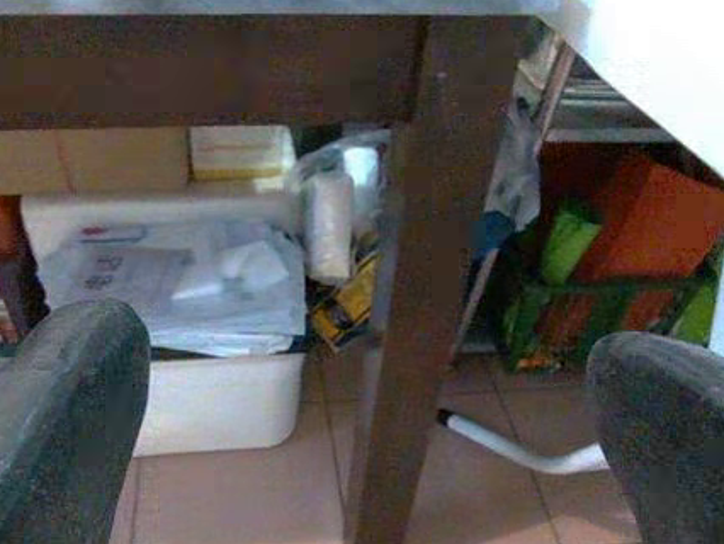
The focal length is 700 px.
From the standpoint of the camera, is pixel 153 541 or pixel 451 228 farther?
pixel 153 541

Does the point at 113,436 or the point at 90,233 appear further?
the point at 90,233

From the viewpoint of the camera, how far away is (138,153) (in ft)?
2.94

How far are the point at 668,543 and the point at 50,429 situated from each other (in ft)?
0.23

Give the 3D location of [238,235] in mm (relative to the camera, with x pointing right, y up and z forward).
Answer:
(-159, 47, 890)

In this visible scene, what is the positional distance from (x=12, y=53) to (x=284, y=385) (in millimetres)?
560

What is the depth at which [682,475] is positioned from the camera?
80mm

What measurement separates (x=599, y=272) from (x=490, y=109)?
1.859 feet

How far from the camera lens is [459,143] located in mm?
451

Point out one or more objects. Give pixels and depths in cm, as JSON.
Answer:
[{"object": "table leg", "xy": [434, 284], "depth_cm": 52.4}, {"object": "white bin", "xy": [187, 320], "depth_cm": 79.2}]

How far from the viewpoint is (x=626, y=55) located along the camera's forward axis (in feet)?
1.22

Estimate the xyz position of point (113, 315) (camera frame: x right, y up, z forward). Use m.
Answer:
(-0.032, -0.006, 0.088)

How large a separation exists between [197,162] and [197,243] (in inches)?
5.31

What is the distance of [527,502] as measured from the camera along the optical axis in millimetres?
916

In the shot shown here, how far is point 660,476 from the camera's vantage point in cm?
8.5

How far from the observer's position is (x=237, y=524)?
0.86 metres

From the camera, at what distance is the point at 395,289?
524 mm

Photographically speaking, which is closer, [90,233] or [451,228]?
[451,228]
